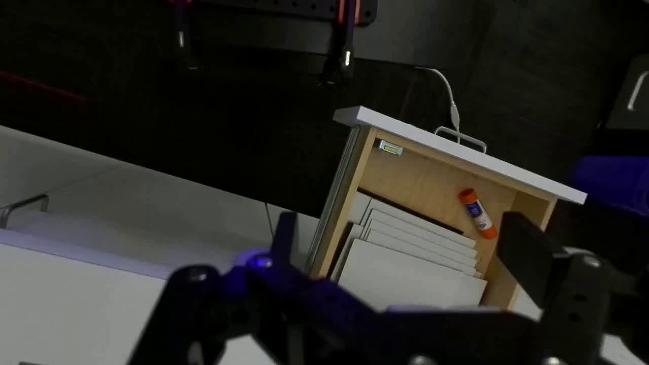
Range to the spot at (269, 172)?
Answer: Looks like 4.4 ft.
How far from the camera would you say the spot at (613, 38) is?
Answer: Close to 5.0 ft.
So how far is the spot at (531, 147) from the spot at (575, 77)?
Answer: Close to 1.1 ft.
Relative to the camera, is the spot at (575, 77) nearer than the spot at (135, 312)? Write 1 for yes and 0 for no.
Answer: 0
